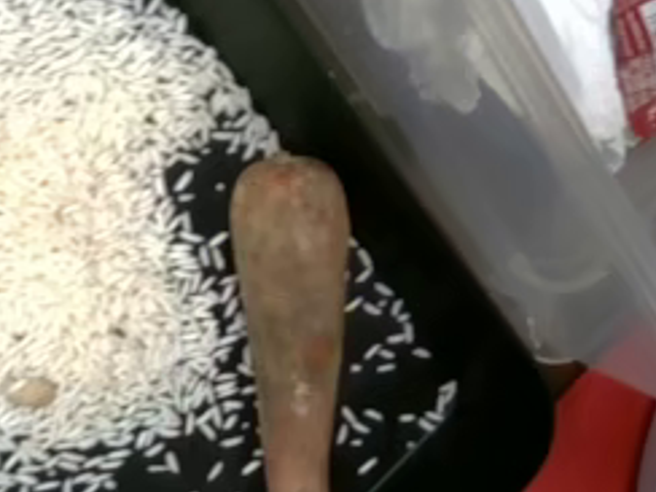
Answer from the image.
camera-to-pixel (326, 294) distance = 23.4 cm
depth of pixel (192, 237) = 24.6 cm
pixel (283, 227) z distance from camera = 22.7 cm
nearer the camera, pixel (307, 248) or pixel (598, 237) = Pixel (598, 237)
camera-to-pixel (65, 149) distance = 23.1 cm
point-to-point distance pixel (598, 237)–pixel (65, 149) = 13.6 cm
